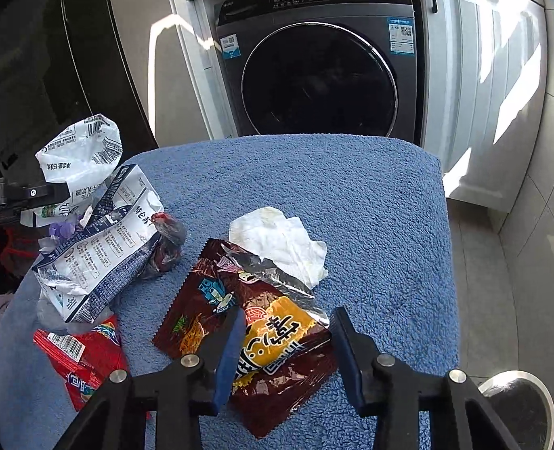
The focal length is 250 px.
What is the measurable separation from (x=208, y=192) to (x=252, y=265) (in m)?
0.172

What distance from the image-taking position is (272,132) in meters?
0.803

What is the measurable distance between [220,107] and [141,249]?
0.802 m

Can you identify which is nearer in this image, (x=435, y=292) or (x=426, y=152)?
(x=435, y=292)

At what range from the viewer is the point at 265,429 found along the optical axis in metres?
0.096

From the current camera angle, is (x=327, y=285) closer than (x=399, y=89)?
Yes

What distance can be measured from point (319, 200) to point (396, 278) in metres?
0.108

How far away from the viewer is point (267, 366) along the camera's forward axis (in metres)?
0.102

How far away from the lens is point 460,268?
638 mm

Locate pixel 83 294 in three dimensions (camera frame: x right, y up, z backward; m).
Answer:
(-0.152, -0.049, -0.145)

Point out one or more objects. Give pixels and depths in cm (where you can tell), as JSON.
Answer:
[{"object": "round bin", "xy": [521, 410]}, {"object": "towel", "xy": [332, 180], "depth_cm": 25.7}, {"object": "red packet", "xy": [81, 354]}, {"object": "white tissue", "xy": [283, 240], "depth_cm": 18.5}]

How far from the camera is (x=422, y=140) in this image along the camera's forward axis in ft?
2.111

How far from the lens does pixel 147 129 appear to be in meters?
0.998

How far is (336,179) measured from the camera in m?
0.257

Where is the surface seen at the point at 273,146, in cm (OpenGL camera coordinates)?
(-0.6, 11.3, -34.4)

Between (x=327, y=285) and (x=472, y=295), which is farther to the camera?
(x=472, y=295)

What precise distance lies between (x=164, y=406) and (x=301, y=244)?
14.8cm

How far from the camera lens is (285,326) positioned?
10.7cm
